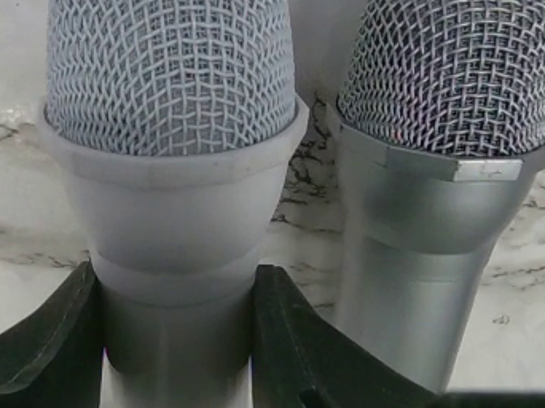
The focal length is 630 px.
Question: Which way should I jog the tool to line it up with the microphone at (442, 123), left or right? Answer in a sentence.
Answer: The side of the gripper that the microphone at (442, 123) is on is the right.

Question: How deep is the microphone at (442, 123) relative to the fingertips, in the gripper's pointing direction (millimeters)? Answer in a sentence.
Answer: The forward distance from the fingertips along the approach axis to the microphone at (442, 123) is 8 mm.

